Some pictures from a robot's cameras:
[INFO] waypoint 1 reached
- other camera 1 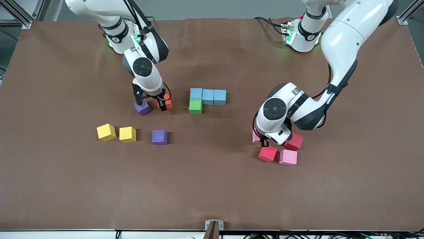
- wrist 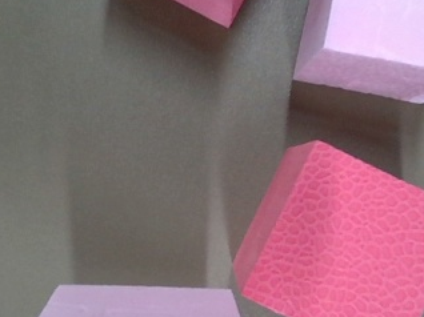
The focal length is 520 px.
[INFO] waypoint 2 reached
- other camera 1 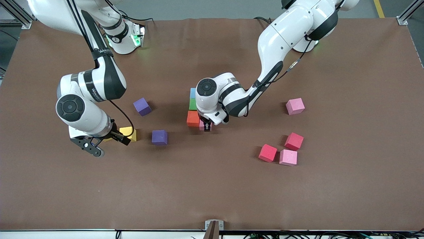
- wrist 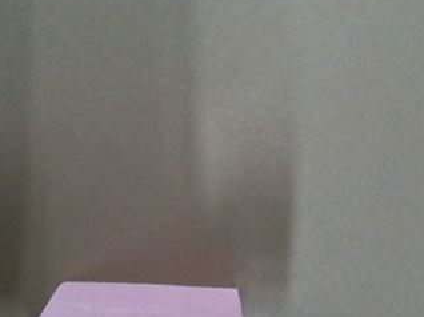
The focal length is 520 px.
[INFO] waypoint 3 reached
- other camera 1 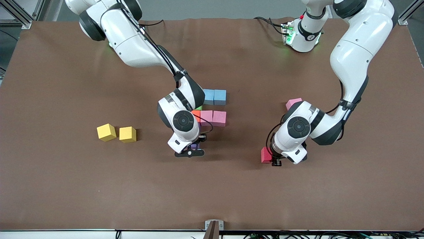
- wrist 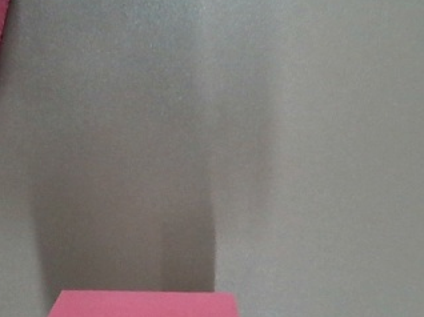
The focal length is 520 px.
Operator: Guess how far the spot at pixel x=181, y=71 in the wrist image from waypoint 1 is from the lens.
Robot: about 9 inches
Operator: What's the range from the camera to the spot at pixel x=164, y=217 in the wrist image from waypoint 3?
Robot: about 8 inches
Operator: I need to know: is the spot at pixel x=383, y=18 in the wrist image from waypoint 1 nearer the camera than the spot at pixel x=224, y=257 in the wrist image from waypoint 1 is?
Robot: yes
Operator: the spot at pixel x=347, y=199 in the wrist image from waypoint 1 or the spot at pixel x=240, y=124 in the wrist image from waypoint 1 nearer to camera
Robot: the spot at pixel x=347, y=199 in the wrist image from waypoint 1
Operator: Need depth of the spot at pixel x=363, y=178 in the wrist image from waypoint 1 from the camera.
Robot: about 7 inches
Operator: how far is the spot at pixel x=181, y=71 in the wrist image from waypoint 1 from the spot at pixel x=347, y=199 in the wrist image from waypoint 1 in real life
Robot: about 4 inches
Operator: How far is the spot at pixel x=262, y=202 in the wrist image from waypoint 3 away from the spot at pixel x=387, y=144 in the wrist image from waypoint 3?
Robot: about 2 inches
